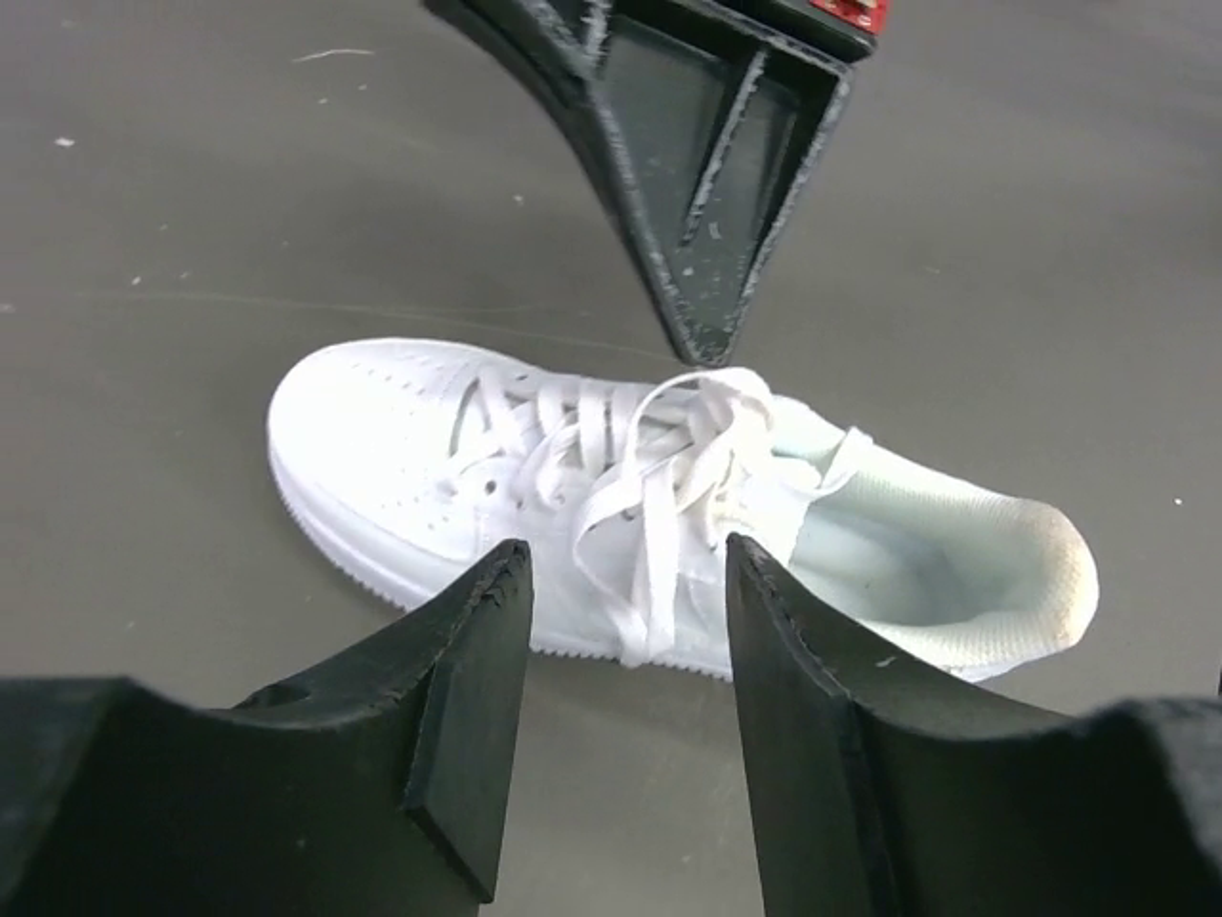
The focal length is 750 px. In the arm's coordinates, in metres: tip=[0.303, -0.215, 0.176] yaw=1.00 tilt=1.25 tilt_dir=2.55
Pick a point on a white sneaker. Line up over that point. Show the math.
White sneaker: pixel (422, 453)
Going straight down, the gripper lands at: (613, 619)
Gap right in the picture ≈ -0.065 m
Gap up in the picture ≈ 0.058 m
Picture right, in the arm's axes = (cos(yaw), sin(yaw)) = (cos(1.00), sin(1.00)) = (0.540, 0.841)
Picture up, in the arm's axes = (-sin(yaw), cos(yaw)) = (-0.841, 0.540)
Move = gap right × picture right + gap up × picture up = -0.065 × (0.540, 0.841) + 0.058 × (-0.841, 0.540) = (-0.084, -0.023) m
Target = tip + move = (0.303, -0.215) + (-0.084, -0.023) = (0.219, -0.238) m
Length of the move = √((-0.084)² + (-0.023)²) = 0.087 m
Lined up before moving (within 0.02 m)? 0.087 ≥ 0.02, so no
